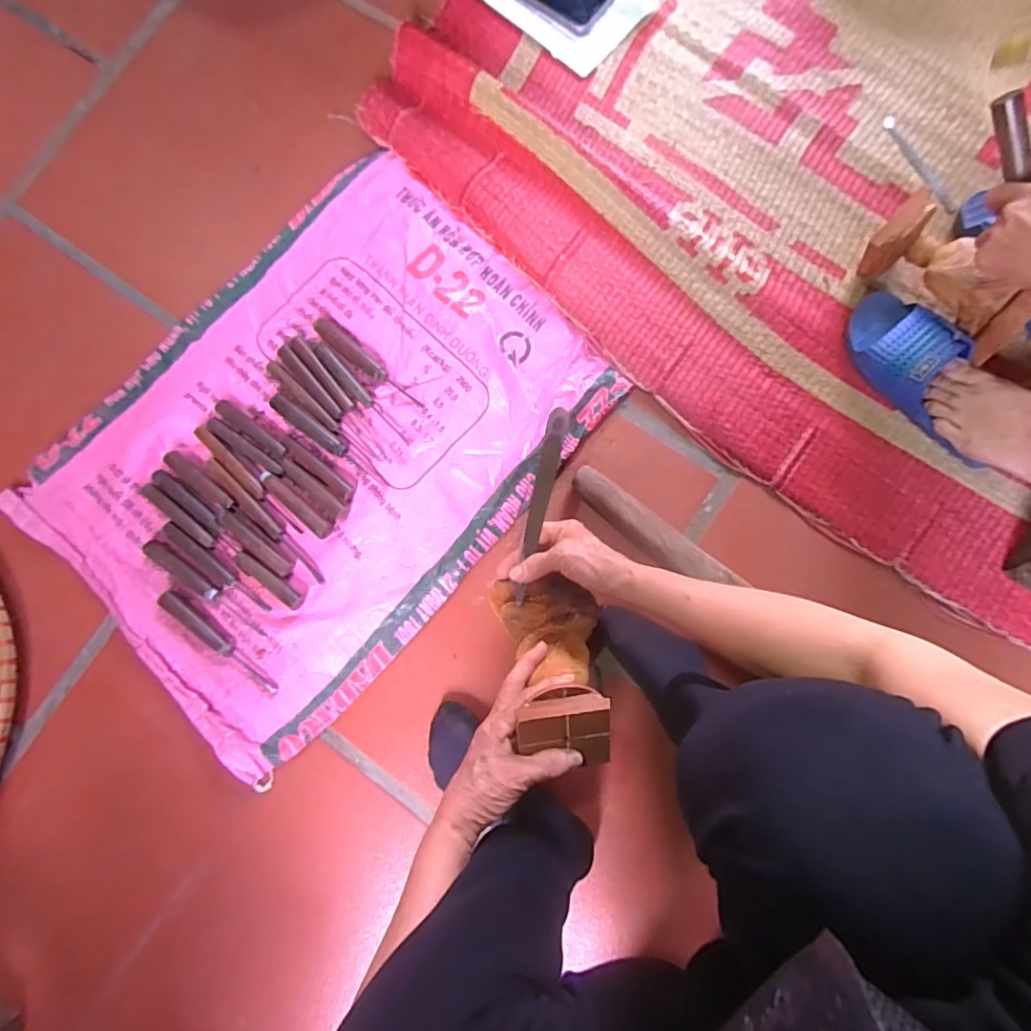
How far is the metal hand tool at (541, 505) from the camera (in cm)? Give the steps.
Edges: (561, 407), (515, 598)
Physical size across the view: about 19.5 cm
Size in the image = sqrt((561 - 515)^2 + (598 - 407)^2) = 196 px
Focal length: about 550 px
Depth = focal length * physical size / size in the image = 550 * 19.5 / 196 = 54.7 cm
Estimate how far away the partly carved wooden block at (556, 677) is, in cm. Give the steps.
Edges: (561, 577), (585, 765)
Physical size across the view: about 18.0 cm
Size in the image = sqrt((585 - 561)^2 + (765 - 577)^2) = 190 px
Depth = focal length * physical size / size in the image = 550 * 18.0 / 190 = 52.1 cm
